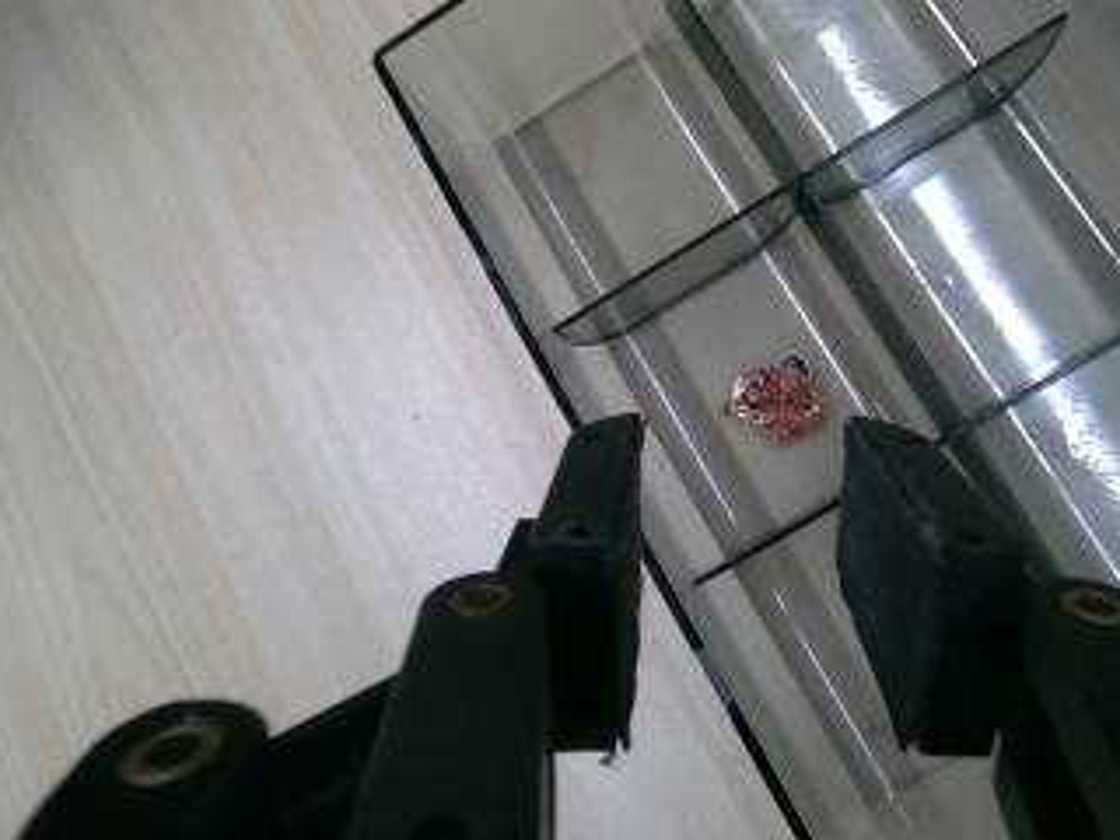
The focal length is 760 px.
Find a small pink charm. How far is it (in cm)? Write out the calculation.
Pixel: (775, 397)
Edge pixels: (739, 419), (817, 386)
Span in pixels = sqrt((817 - 739)**2 + (419 - 386)**2) = 85 px
True span ~ 1.9 cm
Distance from the camera = focal length * true span / span in pixels = 760 * 1.9 / 85 = 17.0 cm
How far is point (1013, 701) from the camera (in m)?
0.07
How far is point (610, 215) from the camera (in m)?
0.19
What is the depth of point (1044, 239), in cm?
16.8
